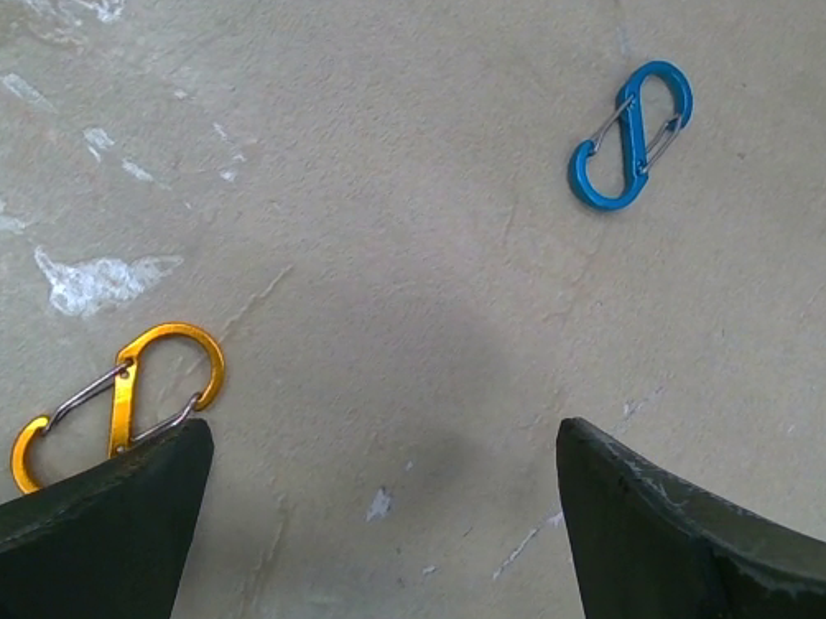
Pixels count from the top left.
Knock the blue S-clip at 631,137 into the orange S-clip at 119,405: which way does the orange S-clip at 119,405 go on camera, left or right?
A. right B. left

B.

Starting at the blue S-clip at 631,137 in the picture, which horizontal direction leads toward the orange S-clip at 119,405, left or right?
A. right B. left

B.

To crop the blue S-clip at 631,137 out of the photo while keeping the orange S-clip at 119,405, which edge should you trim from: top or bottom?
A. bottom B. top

B.

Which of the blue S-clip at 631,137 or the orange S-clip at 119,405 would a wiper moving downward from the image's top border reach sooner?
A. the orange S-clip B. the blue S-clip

B.

